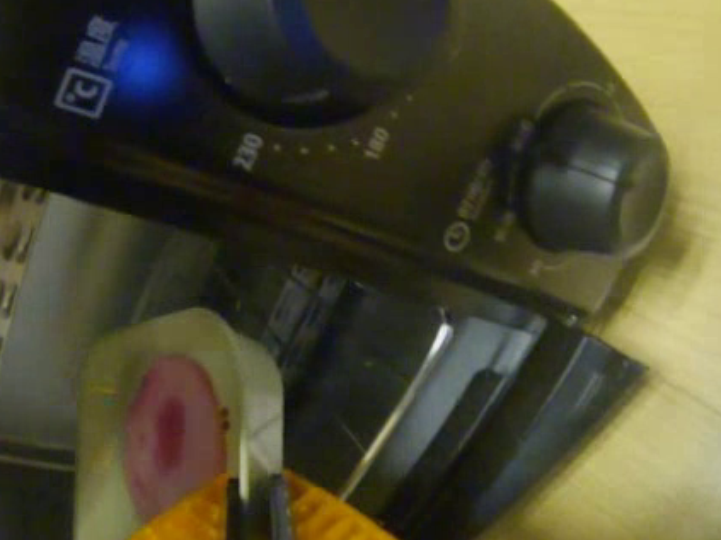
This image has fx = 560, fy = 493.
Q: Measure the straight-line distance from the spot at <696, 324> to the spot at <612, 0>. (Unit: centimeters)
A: 15.0 cm.
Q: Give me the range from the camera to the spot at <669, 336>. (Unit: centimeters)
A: 15.2 cm.
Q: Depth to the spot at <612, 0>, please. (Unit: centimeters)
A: 18.6 cm.
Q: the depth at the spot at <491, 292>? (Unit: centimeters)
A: 12.3 cm.
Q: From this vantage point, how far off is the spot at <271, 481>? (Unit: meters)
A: 0.131 m.
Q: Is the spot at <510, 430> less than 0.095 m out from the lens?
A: No.
